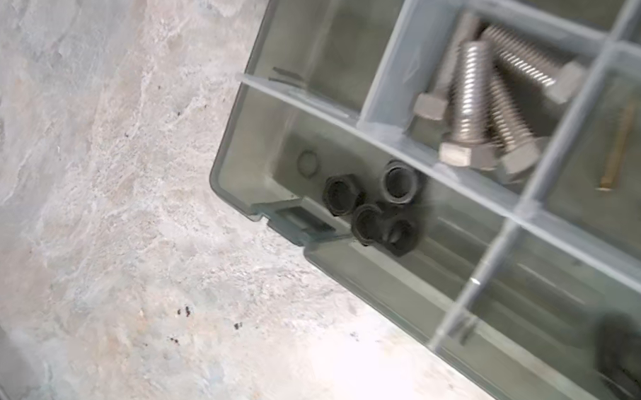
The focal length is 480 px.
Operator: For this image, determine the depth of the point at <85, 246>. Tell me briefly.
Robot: Depth: 40.3 centimeters.
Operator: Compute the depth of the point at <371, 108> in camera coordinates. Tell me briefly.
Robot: Estimated at 20.2 centimeters.
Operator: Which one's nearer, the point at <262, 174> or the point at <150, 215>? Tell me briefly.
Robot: The point at <262, 174>, by the look of it.
